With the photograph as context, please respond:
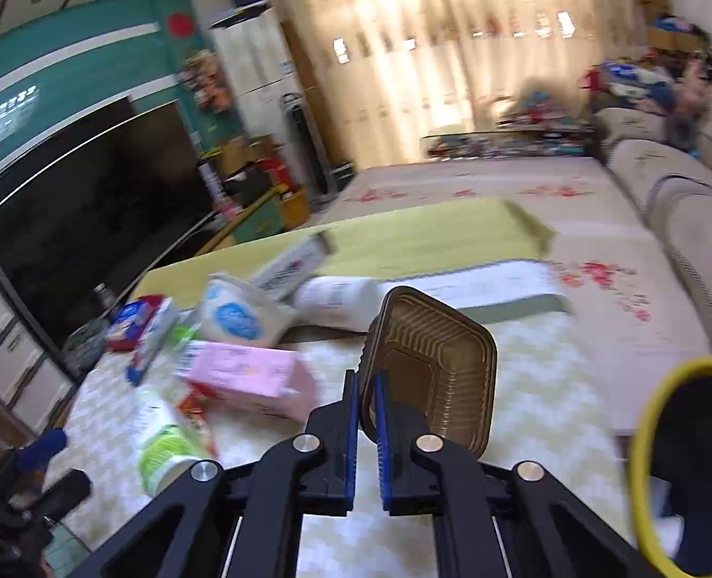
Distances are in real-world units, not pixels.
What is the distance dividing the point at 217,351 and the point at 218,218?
1.861 m

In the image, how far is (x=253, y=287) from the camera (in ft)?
0.862

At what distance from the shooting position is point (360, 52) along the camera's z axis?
213.7 cm

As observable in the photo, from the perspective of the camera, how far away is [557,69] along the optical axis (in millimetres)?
1698

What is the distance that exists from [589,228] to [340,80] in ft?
7.329

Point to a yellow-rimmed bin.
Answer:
[705, 482]

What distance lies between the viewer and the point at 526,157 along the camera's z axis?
1.882 metres

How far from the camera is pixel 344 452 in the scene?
0.074 meters

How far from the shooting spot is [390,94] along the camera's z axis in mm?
2322

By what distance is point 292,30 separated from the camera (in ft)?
6.732

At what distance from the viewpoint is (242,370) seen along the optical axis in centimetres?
22.2

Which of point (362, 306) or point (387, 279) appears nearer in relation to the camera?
point (362, 306)

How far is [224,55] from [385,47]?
126.3cm

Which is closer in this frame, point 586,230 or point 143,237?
point 586,230

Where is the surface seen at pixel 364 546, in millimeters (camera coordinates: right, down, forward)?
(4, 150, 145)

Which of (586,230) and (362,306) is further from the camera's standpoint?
(586,230)

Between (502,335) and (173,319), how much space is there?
15.42 inches

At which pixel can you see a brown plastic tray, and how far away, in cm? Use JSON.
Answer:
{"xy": [431, 371], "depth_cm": 13.7}

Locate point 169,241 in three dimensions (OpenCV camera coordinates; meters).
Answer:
(-1.114, -0.289, 1.697)
